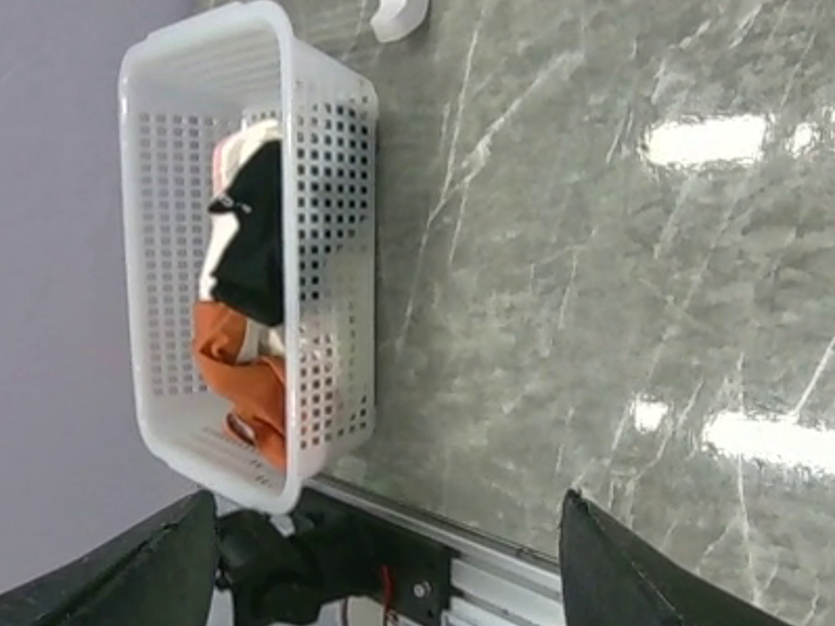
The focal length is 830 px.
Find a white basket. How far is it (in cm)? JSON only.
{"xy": [233, 68], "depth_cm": 64.2}
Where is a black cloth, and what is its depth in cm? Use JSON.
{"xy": [252, 283], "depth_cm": 57.4}
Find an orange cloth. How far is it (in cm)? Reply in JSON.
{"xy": [256, 384], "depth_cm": 60.6}
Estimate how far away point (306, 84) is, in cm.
53.0
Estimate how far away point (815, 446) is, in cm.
40.4
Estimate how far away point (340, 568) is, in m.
0.642
